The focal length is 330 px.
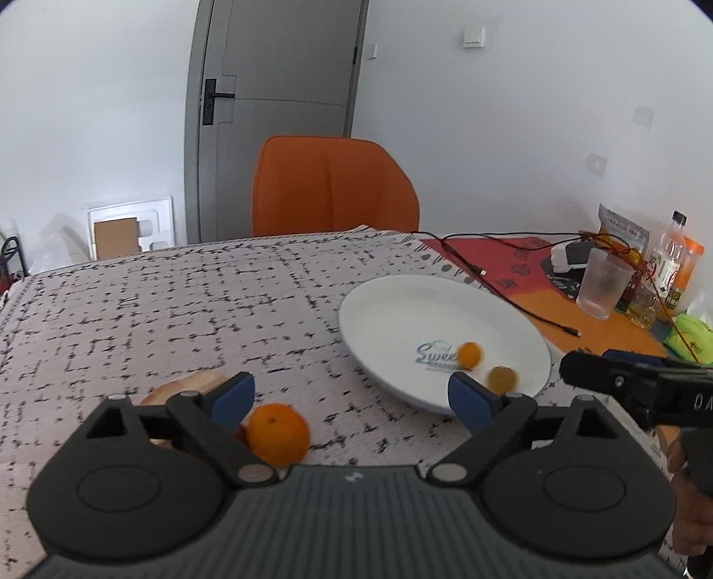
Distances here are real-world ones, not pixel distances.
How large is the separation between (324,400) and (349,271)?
228mm

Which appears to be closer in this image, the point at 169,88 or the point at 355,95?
the point at 169,88

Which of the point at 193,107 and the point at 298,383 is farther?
the point at 193,107

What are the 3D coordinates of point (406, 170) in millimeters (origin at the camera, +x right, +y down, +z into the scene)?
(229, -549, 1348)

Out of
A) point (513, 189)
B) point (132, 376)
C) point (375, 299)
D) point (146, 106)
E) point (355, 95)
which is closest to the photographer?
point (132, 376)

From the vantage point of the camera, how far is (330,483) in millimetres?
56

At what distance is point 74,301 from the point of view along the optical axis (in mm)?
300

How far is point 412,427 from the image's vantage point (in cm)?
23.7

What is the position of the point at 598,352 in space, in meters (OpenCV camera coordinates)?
(0.336, 0.075, 0.359)

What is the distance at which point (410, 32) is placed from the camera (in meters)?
1.10

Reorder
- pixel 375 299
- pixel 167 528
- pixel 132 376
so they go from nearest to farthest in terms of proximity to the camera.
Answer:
1. pixel 167 528
2. pixel 132 376
3. pixel 375 299

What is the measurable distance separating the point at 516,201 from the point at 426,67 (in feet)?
2.32

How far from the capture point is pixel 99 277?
0.35m

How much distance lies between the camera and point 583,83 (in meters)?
0.58

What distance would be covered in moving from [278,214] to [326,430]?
1.860 ft

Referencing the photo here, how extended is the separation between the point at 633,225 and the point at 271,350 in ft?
2.44

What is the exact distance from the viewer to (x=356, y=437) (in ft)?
0.73

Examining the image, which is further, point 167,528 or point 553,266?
point 553,266

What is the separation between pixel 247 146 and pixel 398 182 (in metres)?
1.00

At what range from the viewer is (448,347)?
0.32m

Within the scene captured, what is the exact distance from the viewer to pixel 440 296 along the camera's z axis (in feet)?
1.22

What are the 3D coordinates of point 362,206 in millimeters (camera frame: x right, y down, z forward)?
(25, -247, 877)

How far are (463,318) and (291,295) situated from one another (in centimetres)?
19.6
